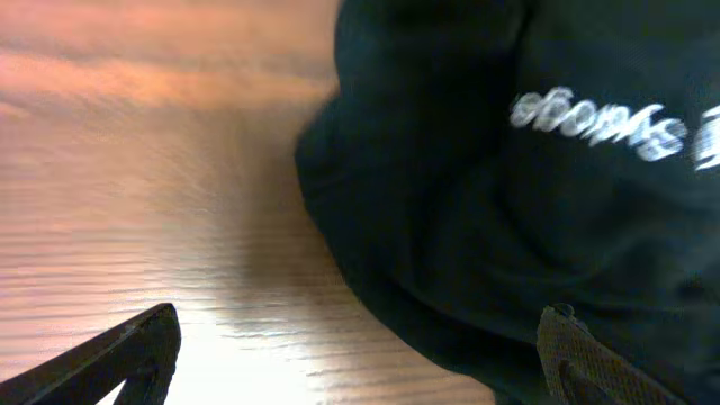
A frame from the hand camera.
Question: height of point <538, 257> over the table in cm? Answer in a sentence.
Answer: Its height is 2.3 cm.

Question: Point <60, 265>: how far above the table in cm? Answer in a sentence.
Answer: Its height is 0.0 cm.

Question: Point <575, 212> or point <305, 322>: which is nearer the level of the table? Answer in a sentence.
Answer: Point <305, 322> is lower.

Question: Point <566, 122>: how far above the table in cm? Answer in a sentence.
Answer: It's 3.5 cm up.

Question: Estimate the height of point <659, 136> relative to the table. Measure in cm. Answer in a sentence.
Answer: It's 4.1 cm up.

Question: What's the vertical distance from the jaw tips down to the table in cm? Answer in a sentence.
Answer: I'd estimate 4.7 cm.

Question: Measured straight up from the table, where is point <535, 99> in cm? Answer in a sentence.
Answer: It's 3.1 cm up.

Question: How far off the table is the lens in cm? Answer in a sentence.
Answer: The camera is at 14.4 cm.

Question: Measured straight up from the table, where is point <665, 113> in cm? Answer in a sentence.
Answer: Its height is 4.2 cm.

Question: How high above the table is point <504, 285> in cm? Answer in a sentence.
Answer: Its height is 1.7 cm.

